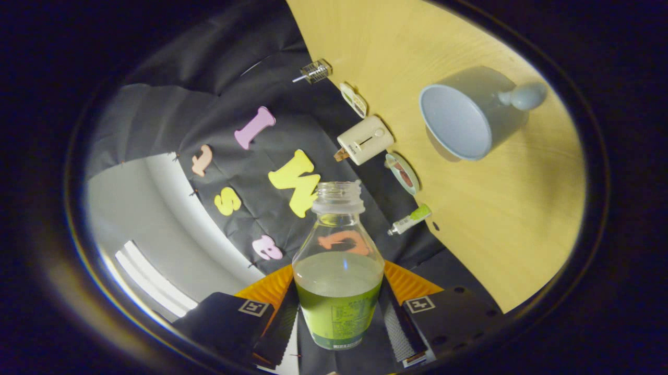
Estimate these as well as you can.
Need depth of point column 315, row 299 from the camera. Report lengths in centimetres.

8.5 cm

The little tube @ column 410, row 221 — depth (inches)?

25.1 in

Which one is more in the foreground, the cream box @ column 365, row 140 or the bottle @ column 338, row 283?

the bottle

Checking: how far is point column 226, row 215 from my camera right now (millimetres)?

1021 mm

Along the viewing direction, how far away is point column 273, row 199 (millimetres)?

938 mm

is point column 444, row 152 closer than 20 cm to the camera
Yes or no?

no

